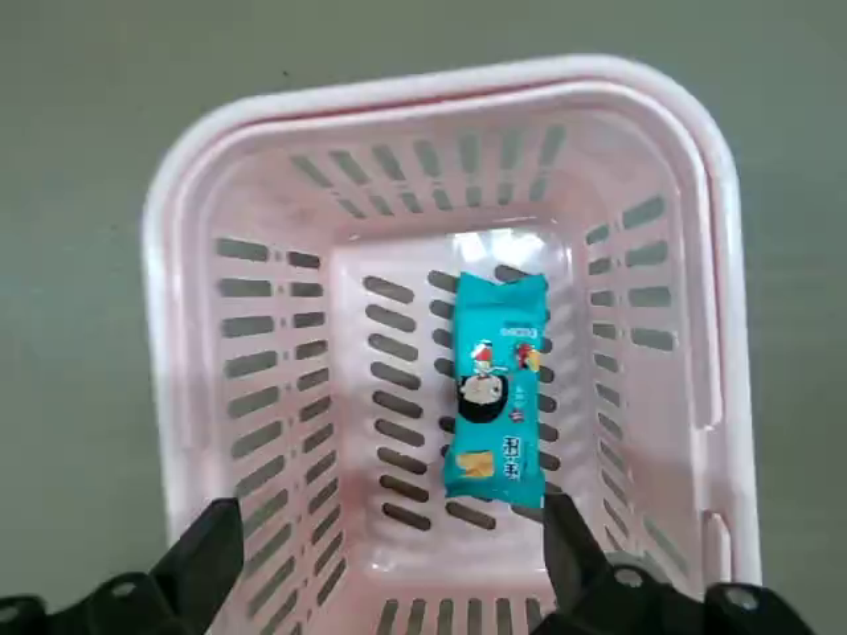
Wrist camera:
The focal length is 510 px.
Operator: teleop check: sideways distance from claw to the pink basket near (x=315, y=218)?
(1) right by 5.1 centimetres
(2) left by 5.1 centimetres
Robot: 2
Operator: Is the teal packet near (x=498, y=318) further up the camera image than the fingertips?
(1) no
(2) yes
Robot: 2
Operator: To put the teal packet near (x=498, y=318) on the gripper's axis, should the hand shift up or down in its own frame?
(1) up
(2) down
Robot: 1
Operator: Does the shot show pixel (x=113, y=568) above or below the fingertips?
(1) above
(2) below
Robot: 2
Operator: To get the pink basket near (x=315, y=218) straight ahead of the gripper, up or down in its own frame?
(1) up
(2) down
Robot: 1
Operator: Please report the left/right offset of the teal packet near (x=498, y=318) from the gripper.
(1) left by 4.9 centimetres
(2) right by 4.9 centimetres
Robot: 2
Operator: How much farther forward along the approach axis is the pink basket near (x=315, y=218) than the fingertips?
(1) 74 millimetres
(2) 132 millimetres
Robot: 2
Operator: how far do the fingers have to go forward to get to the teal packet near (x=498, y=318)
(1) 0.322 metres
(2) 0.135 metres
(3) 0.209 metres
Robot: 2
